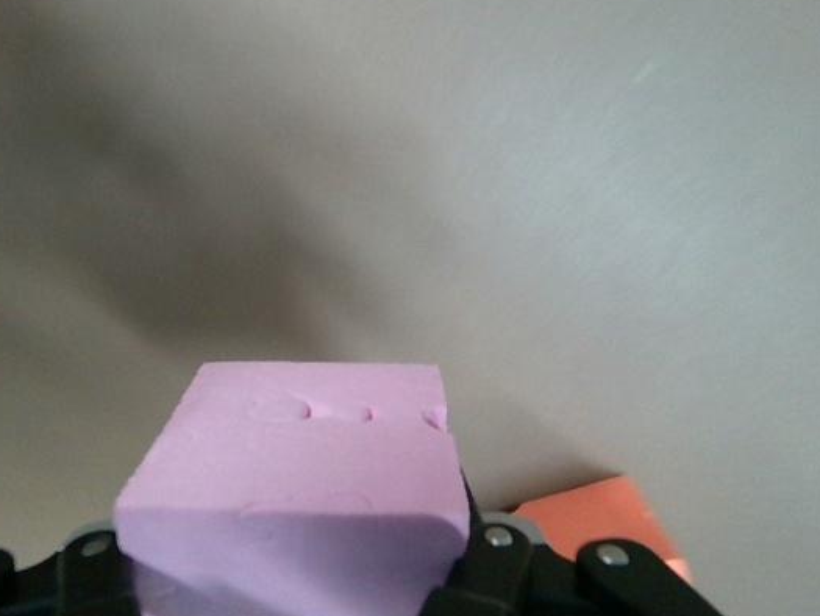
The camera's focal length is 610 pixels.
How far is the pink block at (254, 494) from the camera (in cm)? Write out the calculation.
Actual size ≈ 5.9 cm
Opposite edges: (121, 494), (464, 494)
Apparent size = 464 − 121 = 343 px
Depth = focal length × actual size / apparent size = 610 × 5.9 / 343 = 10.5 cm
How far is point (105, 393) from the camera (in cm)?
29.4
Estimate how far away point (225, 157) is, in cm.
26.5
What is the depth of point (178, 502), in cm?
10.0
